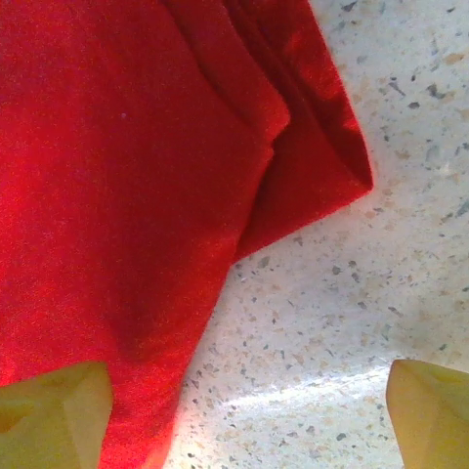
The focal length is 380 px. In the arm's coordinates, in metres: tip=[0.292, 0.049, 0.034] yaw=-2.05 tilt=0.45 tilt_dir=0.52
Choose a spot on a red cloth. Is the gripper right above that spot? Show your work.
Red cloth: pixel (122, 147)
Where the gripper would land: (279, 336)
Gap right in the image ≈ -0.045 m
Gap up in the image ≈ 0.056 m
Image right, in the arm's axes = (cos(yaw), sin(yaw)) = (cos(-2.05), sin(-2.05)) = (-0.461, -0.887)
Image up, in the arm's axes = (-sin(yaw), cos(yaw)) = (0.887, -0.461)
Move = gap right · image right + gap up · image up = -0.045 · (-0.461, -0.887) + 0.056 · (0.887, -0.461) = (0.070, 0.014) m
Goal = tip + move = (0.292, 0.049) + (0.070, 0.014) = (0.362, 0.063) m
Length of the move = √(0.070² + 0.014²) = 0.071 m
Lined up (within 0.02 m)? 0.071 ≥ 0.02, so no
